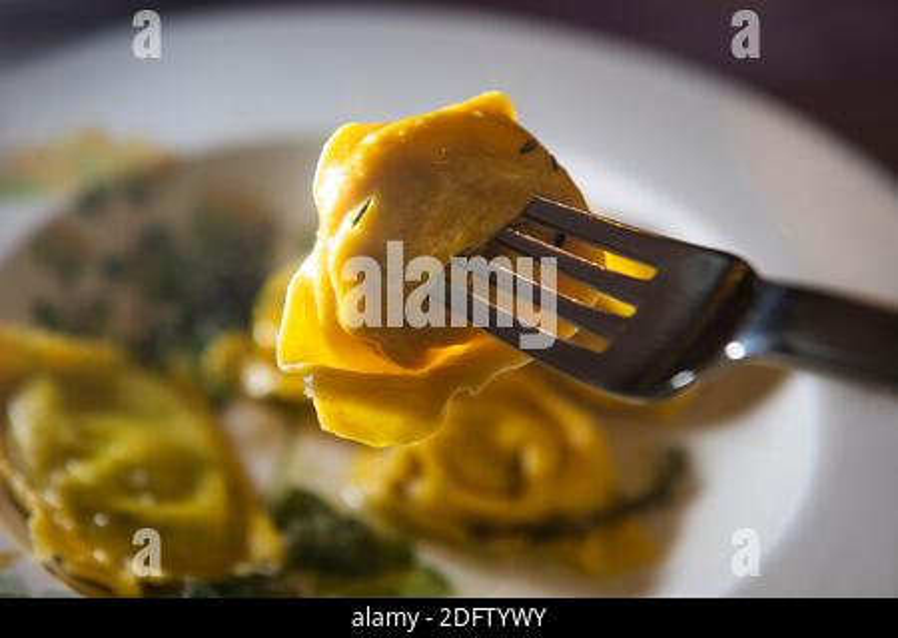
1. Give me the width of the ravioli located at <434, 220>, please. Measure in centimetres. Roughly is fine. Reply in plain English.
Close to 4 centimeters.
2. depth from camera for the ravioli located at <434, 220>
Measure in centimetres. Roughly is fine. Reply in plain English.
29 centimeters from the camera.
